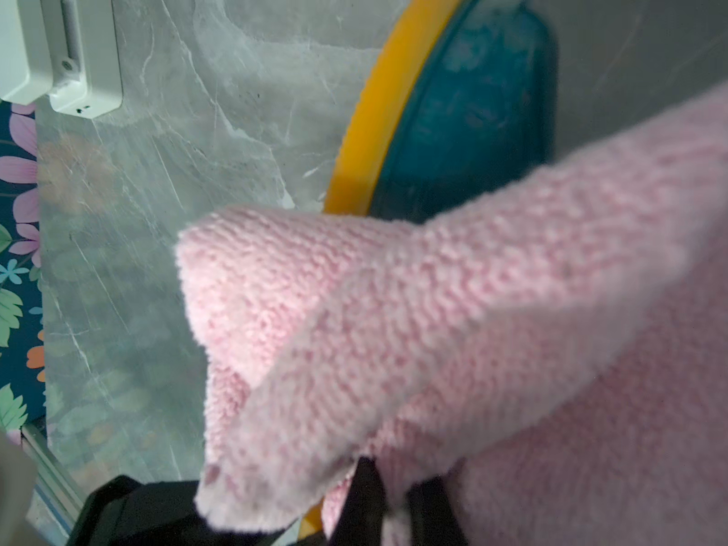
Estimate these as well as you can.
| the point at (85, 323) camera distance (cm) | 34 |
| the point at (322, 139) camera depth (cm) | 17 |
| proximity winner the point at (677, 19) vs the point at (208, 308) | point at (208, 308) |
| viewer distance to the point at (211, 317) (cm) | 8 |
